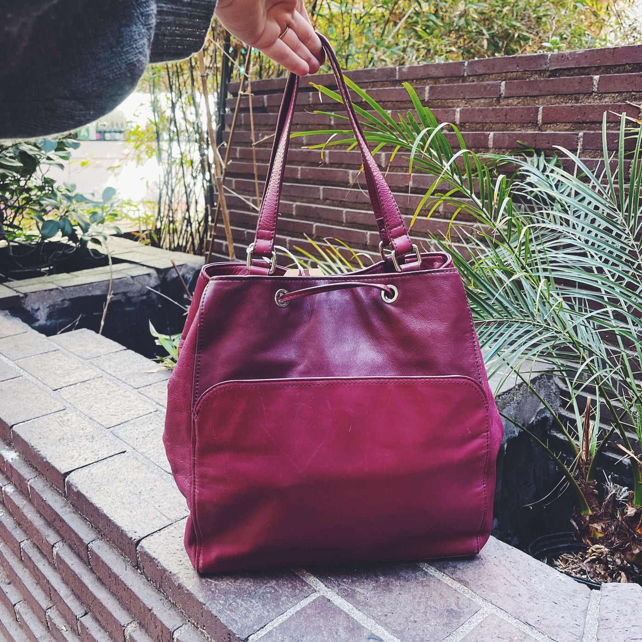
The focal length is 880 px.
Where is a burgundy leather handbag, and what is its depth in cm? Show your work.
Location: (333, 403)
Edges: (321, 36), (333, 560)
Size in pixels = √((333 − 321)² + (560 − 36)²) = 524 px
Physical size ≈ 52.2 cm
Depth = focal length × physical size / size in pixels = 880 × 52.2 / 524 = 87.7 cm
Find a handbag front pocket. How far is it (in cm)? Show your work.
Location: (339, 472)
Edges: (195, 482), (488, 459)
Size in pixels = √((488 − 195)² + (482 − 459)²) = 294 px
Physical size ≈ 29.0 cm
Depth = focal length × physical size / size in pixels = 880 × 29.0 / 294 = 86.8 cm
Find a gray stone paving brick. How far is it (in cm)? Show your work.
Location: (126, 499)
Edges: (67, 482), (184, 515)
Size in pixels = √((184 − 67)² + (515 − 482)²) = 122 px
Physical size ≈ 14.8 cm
Depth = focal length × physical size / size in pixels = 880 × 14.8 / 122 = 106.8 cm
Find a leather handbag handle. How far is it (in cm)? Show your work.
Location: (371, 172)
Edges: (290, 74), (395, 266)
Size in pixels = √((395 − 290)² + (266 − 74)²) = 219 px
Physical size ≈ 22.9 cm
Depth = focal length × physical size / size in pixels = 880 × 22.9 / 219 = 92.0 cm
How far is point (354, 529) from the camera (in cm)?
87.6
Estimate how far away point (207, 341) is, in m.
0.86
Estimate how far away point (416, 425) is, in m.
0.87
